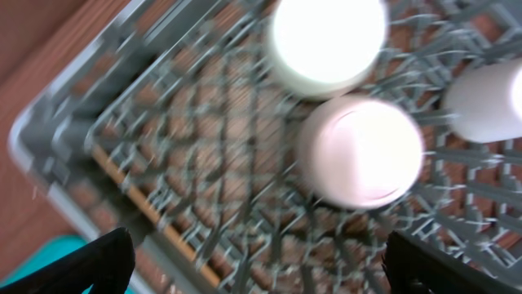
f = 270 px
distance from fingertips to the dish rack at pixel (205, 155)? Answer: 25.2 cm
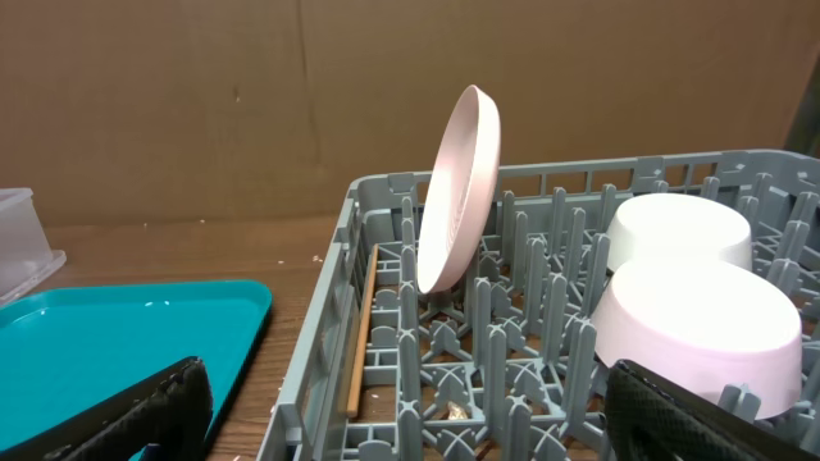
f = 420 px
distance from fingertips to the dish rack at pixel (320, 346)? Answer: 16.7 cm
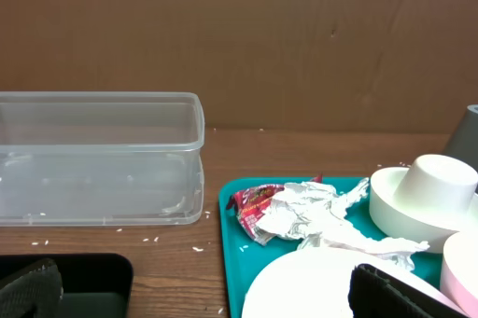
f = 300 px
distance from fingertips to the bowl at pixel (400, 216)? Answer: 29.2 cm
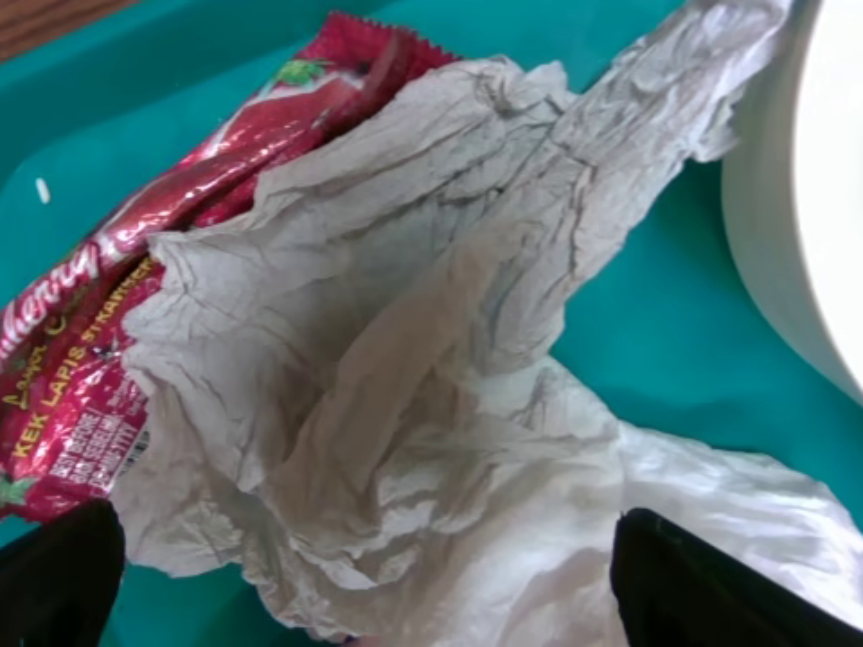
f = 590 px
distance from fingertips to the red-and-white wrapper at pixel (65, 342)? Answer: 7.3 cm
